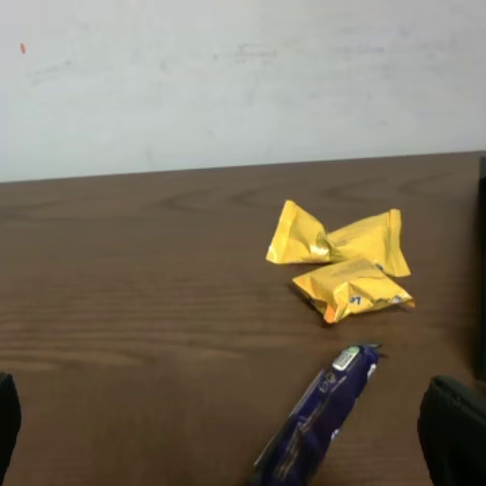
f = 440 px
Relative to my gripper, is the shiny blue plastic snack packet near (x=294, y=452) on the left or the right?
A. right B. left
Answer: A
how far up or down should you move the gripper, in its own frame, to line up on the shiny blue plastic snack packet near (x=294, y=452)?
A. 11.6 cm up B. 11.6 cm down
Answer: B
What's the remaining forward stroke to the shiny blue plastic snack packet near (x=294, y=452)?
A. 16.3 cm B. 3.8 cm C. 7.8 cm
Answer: C
